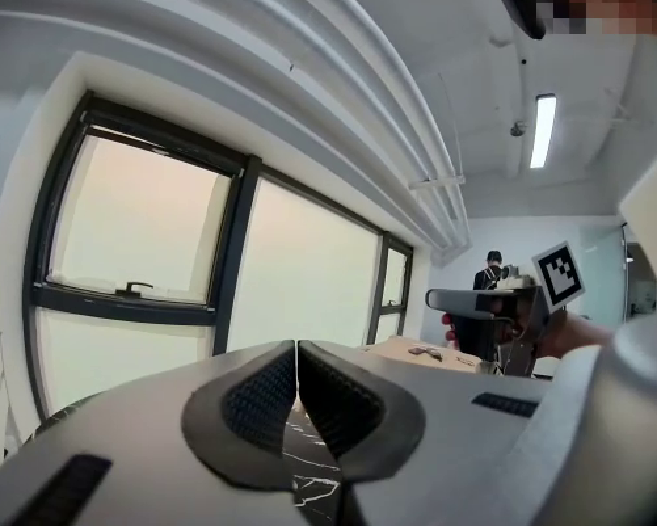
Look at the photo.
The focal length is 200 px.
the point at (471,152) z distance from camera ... 2.5m
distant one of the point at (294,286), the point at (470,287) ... the point at (470,287)
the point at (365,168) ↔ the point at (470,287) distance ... 3.0m
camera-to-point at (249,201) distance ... 0.9m
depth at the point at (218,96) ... 0.5m
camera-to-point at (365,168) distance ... 1.3m
